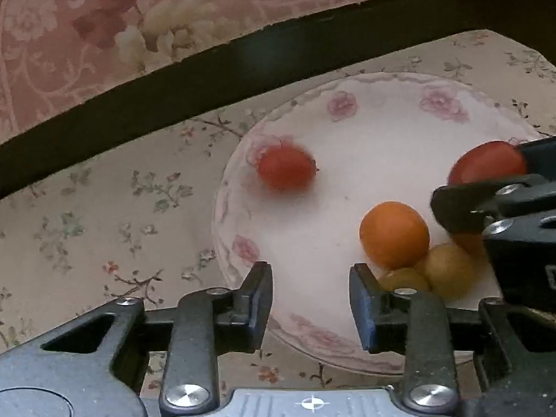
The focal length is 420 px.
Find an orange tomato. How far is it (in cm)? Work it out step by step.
Pixel: (394, 237)
Endpoints: (373, 208), (414, 263)
Apparent span = √((414 − 373)² + (263 − 208)²) = 69 px
True span ≈ 3.2 cm
Distance = focal length × true span ÷ apparent span = 420 × 3.2 ÷ 69 = 19.5 cm
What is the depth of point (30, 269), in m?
0.23
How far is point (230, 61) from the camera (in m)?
0.28
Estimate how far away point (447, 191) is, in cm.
15.0
